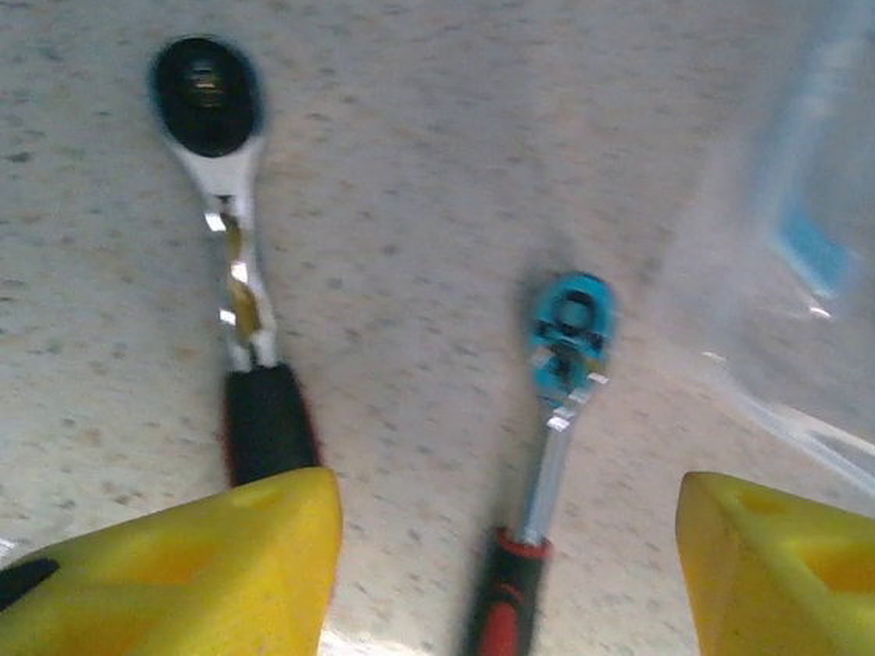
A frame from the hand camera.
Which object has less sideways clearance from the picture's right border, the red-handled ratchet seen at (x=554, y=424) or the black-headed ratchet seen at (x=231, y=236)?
the red-handled ratchet
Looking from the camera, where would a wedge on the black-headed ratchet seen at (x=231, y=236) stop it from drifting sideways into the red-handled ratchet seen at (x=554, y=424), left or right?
right
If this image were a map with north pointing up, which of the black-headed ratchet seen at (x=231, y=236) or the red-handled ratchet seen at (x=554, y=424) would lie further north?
the black-headed ratchet
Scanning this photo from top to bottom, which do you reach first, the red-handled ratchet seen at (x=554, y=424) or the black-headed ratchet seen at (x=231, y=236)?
the black-headed ratchet
